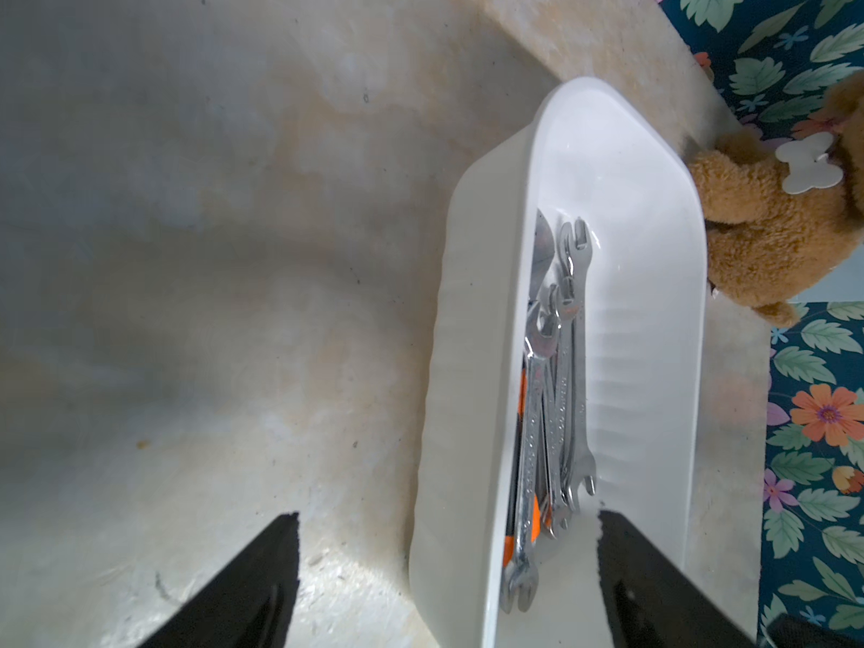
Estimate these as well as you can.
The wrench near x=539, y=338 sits 0.129 metres from the gripper's fingertips.
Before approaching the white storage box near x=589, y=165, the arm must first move 0.066 metres to the right and 0.072 metres up.
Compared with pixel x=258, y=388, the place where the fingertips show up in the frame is lower.
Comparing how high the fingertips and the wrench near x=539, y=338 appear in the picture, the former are lower.
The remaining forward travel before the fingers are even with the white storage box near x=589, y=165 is 0.139 metres.
